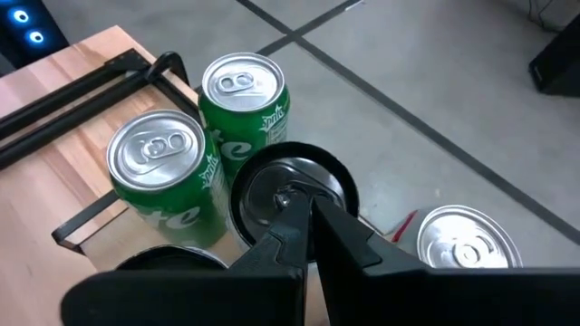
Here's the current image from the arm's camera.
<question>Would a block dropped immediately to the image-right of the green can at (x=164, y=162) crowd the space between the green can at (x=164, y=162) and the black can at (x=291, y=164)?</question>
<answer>Yes.</answer>
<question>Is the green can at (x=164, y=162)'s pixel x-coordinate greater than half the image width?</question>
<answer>No.</answer>
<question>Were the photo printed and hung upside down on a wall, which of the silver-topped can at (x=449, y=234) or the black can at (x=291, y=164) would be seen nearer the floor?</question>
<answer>The black can.</answer>
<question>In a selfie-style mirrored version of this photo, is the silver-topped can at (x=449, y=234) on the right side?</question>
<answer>No.</answer>
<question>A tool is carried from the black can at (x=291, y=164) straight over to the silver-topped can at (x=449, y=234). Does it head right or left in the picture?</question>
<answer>Right.</answer>
